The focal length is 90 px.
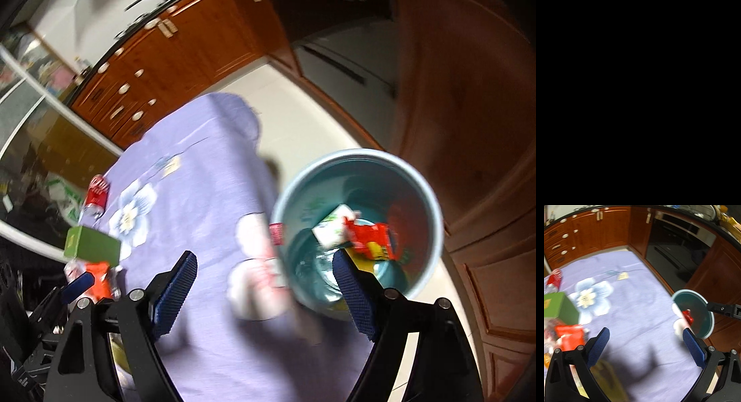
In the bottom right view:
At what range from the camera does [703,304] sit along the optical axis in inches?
15.31

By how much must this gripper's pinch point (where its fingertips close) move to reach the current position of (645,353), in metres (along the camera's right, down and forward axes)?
(0.001, 0.078, 0.060)

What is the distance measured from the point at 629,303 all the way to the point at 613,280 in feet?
0.34

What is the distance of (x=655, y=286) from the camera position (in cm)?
29.5

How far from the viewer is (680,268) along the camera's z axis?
2.089 feet

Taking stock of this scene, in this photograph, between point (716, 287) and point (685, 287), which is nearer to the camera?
point (716, 287)

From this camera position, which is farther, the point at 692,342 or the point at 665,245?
the point at 665,245

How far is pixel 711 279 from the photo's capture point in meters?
0.44

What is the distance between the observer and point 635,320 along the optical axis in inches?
9.05

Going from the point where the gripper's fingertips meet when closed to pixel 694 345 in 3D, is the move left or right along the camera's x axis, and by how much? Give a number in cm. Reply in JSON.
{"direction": "right", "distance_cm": 4.6}

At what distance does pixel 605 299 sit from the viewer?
0.25 m

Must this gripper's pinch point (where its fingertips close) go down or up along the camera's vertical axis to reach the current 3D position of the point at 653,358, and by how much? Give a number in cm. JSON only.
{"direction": "down", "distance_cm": 9.2}

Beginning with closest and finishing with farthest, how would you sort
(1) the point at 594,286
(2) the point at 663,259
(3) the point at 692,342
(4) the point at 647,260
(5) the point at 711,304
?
(3) the point at 692,342, (5) the point at 711,304, (1) the point at 594,286, (2) the point at 663,259, (4) the point at 647,260

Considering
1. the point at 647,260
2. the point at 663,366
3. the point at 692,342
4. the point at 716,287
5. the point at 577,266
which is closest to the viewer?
the point at 692,342

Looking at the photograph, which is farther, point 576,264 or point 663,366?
point 576,264

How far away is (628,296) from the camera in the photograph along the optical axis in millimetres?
262

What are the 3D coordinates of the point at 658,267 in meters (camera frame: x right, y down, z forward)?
(0.152, -0.359, 0.880)

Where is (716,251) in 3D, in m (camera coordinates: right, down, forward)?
(0.397, -0.280, 0.323)

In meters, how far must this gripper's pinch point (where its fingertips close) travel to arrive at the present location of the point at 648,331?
0.10

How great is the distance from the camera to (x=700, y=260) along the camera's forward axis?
17.63 inches

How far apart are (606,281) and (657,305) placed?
0.586ft

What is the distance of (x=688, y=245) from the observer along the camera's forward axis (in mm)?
477

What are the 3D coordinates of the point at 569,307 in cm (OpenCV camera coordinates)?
(-16.0, 0.9, 15.9)

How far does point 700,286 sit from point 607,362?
63.8 centimetres

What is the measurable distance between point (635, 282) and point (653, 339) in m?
0.18

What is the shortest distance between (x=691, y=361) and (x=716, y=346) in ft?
1.98

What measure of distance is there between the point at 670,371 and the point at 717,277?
1.728ft
